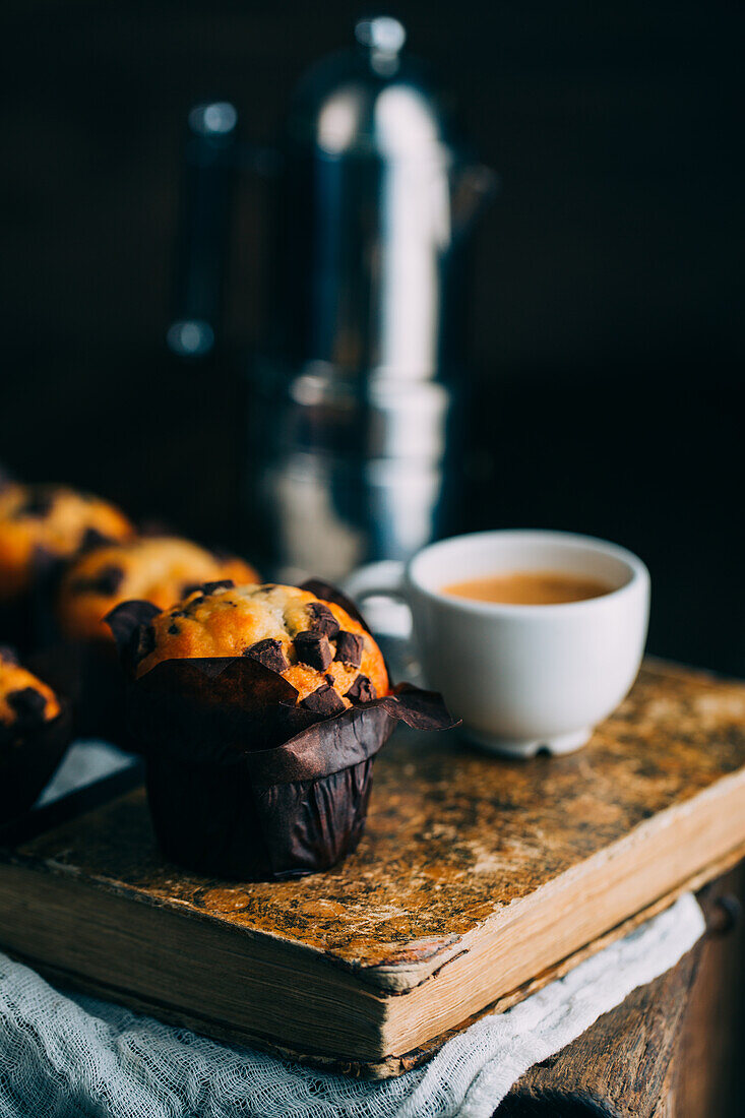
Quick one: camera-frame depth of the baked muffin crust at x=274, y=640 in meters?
0.441 m.
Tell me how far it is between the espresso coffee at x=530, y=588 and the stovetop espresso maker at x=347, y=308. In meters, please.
0.175 m.
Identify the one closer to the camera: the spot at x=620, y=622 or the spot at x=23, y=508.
The spot at x=620, y=622.
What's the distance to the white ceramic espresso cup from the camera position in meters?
0.491 m.
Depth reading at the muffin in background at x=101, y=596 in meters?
0.533 m.
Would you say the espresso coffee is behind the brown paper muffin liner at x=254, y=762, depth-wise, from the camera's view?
Yep.
